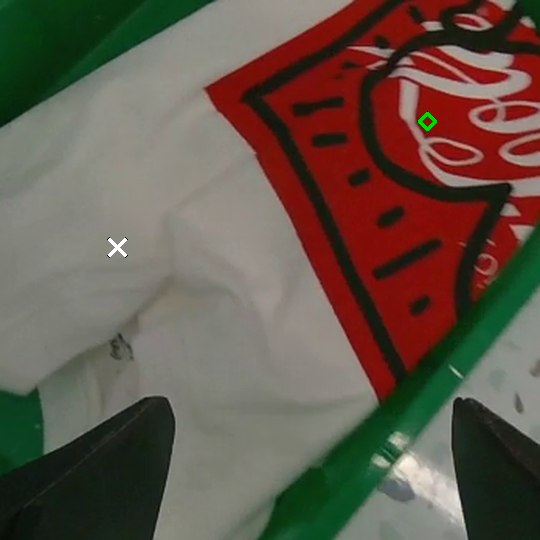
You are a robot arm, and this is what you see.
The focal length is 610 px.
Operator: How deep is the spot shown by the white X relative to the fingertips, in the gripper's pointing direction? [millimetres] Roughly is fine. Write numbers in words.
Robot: One hundred five millimetres.
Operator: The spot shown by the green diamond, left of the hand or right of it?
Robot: Right.
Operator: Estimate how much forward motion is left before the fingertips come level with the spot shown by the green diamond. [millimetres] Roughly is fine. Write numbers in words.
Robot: One hundred sixty-one millimetres.
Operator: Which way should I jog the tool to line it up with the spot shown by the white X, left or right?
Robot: Left.
